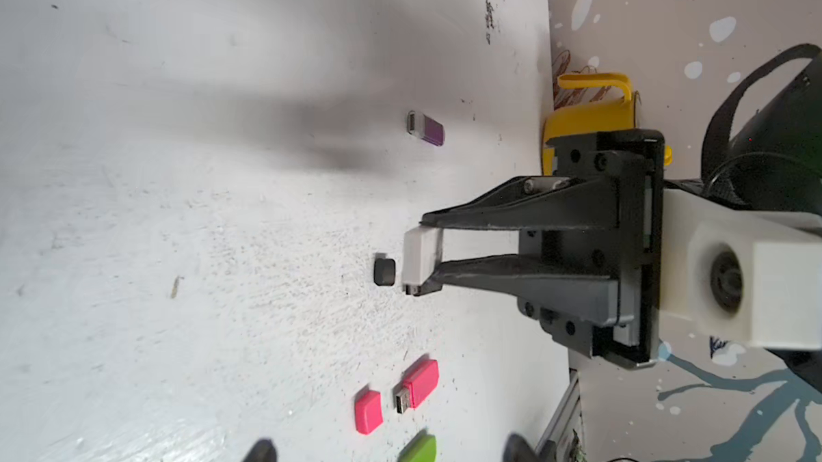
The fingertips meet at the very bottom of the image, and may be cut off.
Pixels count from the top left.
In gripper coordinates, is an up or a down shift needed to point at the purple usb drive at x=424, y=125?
Down
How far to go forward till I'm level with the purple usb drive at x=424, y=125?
27.6 centimetres
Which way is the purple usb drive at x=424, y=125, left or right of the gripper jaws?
Right
